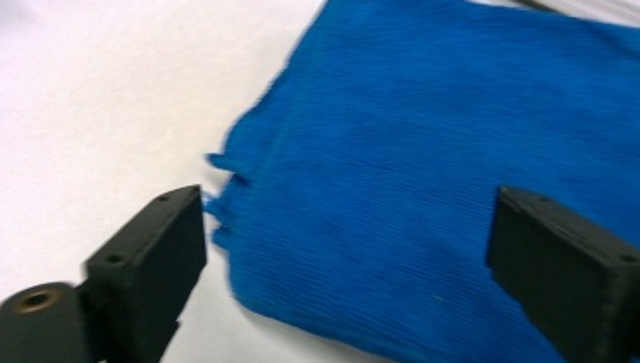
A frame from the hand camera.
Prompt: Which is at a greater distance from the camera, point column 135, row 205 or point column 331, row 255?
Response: Point column 135, row 205.

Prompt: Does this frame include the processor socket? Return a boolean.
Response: False

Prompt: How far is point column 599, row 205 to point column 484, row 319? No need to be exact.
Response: 61mm.

